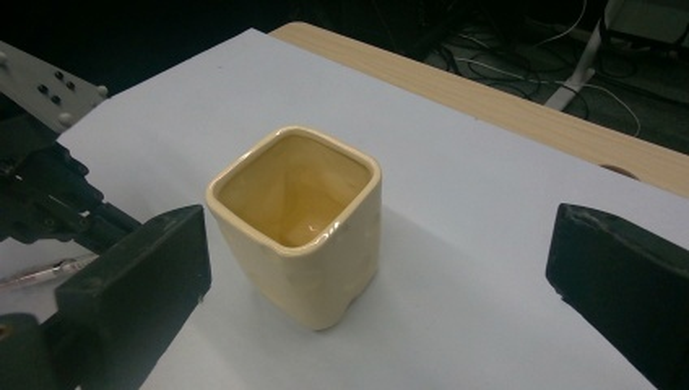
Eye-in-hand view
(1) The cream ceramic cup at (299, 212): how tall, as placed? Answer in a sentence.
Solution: The cream ceramic cup at (299, 212) stands 11.2 centimeters high.
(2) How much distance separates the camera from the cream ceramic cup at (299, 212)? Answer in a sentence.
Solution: The camera is separated from the cream ceramic cup at (299, 212) by 27.9 centimeters.
